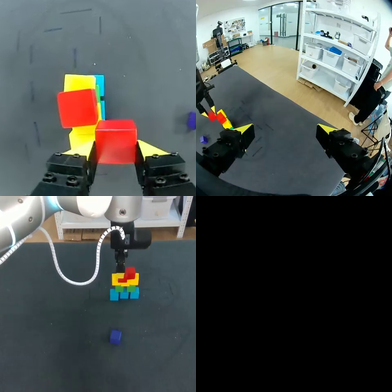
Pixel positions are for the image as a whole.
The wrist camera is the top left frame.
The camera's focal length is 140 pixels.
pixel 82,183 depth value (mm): 69
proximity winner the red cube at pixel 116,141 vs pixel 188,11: red cube at pixel 116,141
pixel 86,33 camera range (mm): 227
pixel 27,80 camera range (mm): 235
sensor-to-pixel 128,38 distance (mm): 225
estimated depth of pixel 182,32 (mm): 220
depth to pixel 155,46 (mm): 224
